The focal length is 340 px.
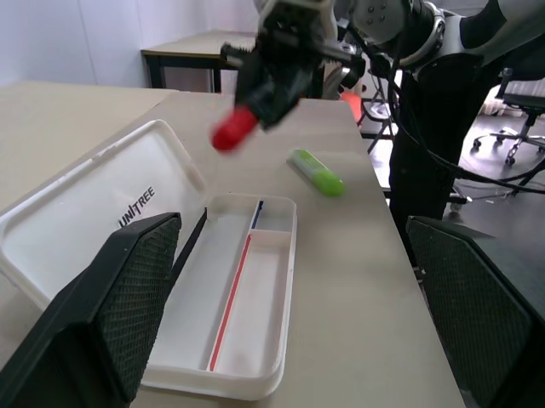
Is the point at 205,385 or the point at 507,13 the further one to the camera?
the point at 507,13

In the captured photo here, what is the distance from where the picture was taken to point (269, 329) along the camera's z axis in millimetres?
207

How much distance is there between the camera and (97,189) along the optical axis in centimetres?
19.9

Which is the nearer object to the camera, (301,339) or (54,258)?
(54,258)

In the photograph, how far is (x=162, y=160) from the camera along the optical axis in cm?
27.3

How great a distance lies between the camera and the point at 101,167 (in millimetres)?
208

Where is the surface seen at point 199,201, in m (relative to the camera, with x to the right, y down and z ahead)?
(-0.065, -0.004, 0.301)

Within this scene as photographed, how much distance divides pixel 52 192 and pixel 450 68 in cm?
37.3

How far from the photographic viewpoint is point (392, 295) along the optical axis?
0.788ft

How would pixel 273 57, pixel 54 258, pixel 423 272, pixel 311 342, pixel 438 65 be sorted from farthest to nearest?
pixel 438 65 > pixel 273 57 > pixel 311 342 > pixel 54 258 > pixel 423 272

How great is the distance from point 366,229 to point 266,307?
0.138 meters

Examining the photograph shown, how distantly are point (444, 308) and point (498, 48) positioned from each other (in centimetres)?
35.5

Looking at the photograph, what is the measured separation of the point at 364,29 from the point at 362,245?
8.00 inches

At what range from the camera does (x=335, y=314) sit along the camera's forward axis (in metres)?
0.221

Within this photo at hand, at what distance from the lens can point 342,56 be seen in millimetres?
266

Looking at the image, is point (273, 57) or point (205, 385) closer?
point (205, 385)

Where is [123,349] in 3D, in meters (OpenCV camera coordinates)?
(-0.029, 0.028, 0.065)

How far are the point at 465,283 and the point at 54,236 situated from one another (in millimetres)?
176

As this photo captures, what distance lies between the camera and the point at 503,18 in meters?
0.308

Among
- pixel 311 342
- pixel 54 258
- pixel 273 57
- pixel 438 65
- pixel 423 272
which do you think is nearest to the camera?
pixel 423 272

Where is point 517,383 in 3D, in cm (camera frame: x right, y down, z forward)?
(4.5, 3.3, 6.0)

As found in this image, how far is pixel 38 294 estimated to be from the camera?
15.0 centimetres

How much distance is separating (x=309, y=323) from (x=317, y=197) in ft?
0.583
